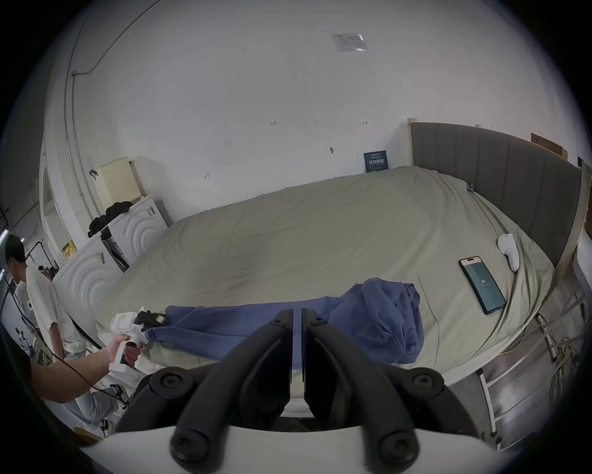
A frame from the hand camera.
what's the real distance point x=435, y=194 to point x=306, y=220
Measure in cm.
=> Estimated: 56.2 centimeters.
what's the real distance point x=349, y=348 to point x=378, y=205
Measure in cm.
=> Estimated: 67.0 centimeters.
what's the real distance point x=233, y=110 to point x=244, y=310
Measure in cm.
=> Estimated: 125.4 centimeters.
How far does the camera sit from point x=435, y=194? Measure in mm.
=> Looks like 561 millimeters.
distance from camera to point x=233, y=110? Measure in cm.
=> 97.0 centimeters.
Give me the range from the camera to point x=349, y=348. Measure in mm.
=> Around 64 millimeters.
